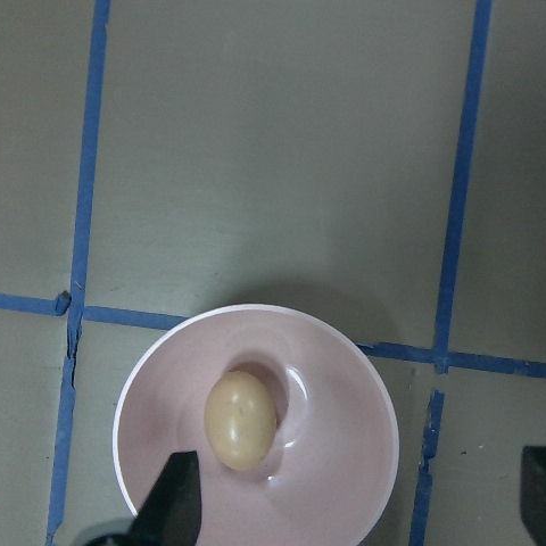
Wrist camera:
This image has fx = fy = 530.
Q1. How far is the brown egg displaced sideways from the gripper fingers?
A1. left: 2.1 inches

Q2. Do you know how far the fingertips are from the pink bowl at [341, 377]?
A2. 5.9 inches

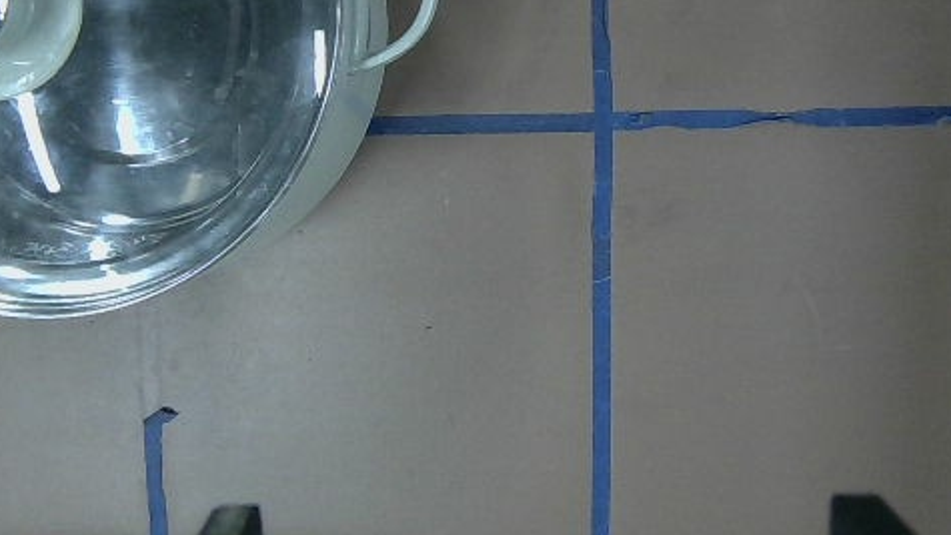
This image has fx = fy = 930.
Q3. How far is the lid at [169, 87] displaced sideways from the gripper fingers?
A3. left: 5.4 inches

